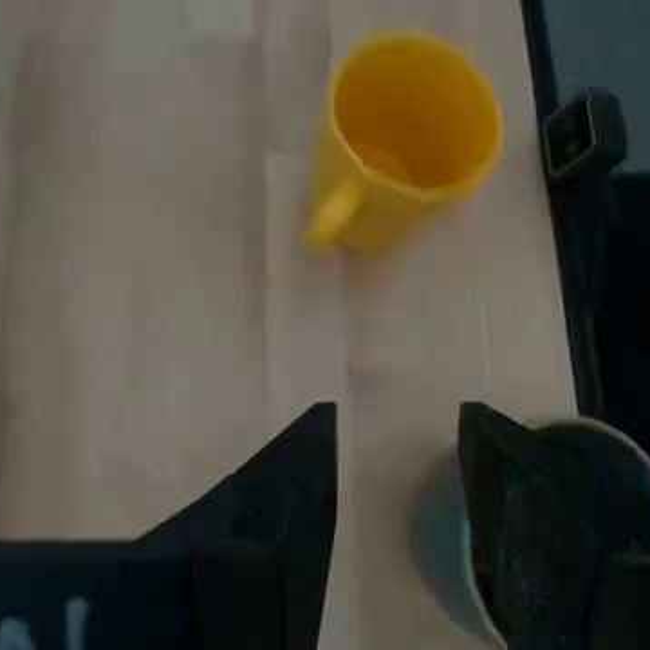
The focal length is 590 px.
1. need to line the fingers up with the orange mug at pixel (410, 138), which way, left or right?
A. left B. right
B
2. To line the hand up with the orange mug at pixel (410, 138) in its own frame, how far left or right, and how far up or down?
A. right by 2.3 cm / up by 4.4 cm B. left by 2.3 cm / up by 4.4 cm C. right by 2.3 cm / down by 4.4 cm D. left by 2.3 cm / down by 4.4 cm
A
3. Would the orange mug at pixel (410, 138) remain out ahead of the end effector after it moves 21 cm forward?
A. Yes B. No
A
